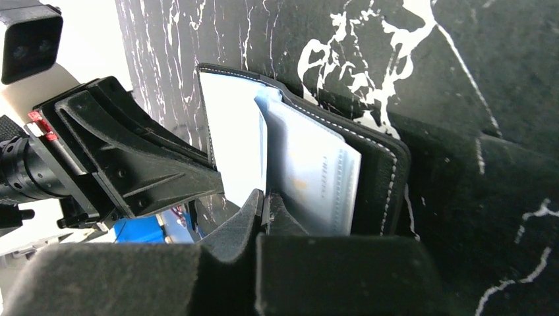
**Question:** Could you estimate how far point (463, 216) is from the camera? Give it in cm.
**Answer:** 8.4 centimeters

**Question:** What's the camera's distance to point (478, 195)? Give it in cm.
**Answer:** 7.8 centimeters

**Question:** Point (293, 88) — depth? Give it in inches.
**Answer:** 5.4 inches

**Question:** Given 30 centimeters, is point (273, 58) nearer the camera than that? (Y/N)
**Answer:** Y

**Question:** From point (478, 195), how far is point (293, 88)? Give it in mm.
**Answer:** 88 millimeters

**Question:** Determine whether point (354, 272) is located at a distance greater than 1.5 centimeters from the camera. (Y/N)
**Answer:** Y

